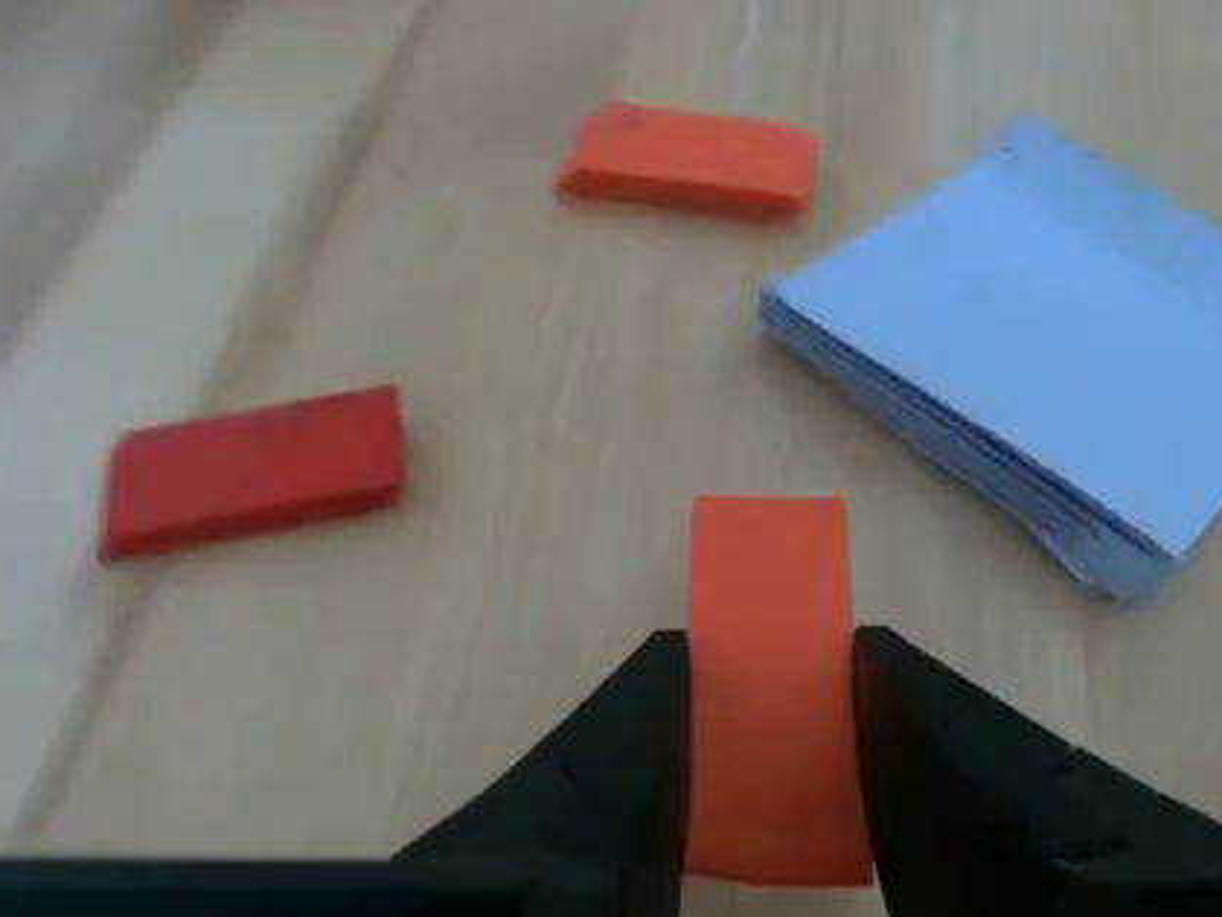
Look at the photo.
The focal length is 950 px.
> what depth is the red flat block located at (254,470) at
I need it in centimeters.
14.8 cm
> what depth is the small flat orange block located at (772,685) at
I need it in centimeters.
10.4 cm
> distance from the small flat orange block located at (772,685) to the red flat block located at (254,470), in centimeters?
9.2 cm
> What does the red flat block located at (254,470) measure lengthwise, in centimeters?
4.7 cm
